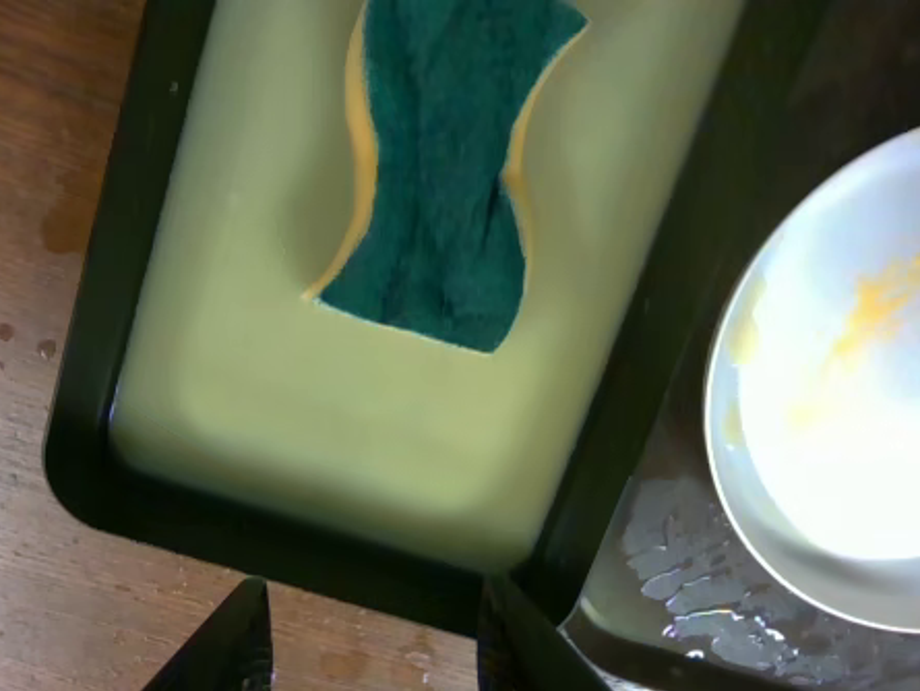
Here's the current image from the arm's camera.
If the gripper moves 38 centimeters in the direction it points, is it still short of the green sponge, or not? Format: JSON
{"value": false}
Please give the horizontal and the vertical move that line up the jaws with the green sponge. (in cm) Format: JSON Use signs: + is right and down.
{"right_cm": 2.2, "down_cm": -6.9}
